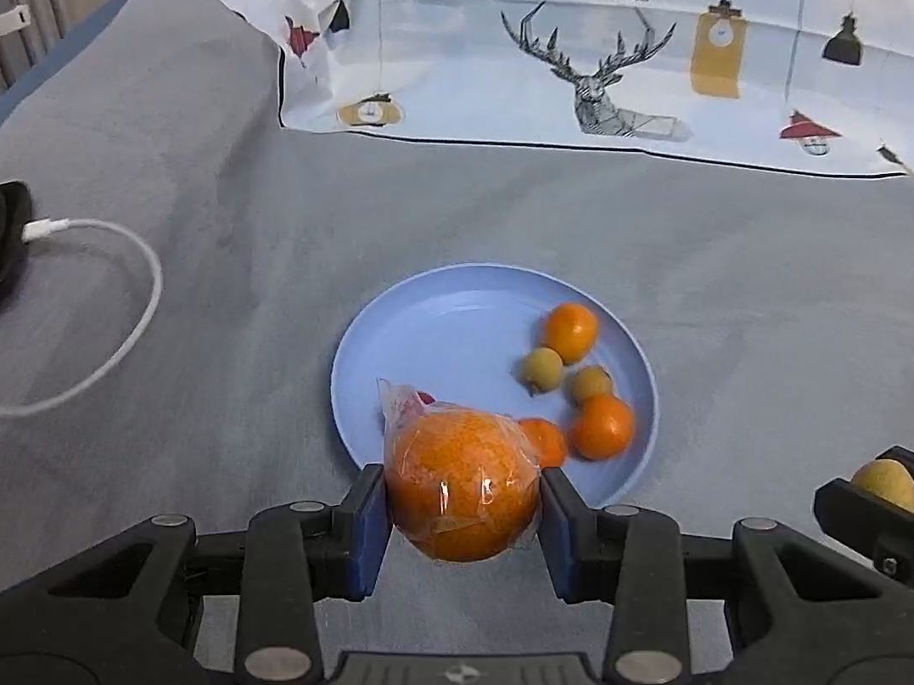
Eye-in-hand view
Looking at the round blue plate and the orange at 459,467, the camera sits closer to the orange.
Measured across, the orange at 459,467 comes to 3.1 centimetres.
The estimated depth of the grey sheet at 813,325 from the camera is 45.2 centimetres.
Measured point to point, the grey sheet at 813,325 and the round blue plate at 450,333 are 29.0 centimetres apart.
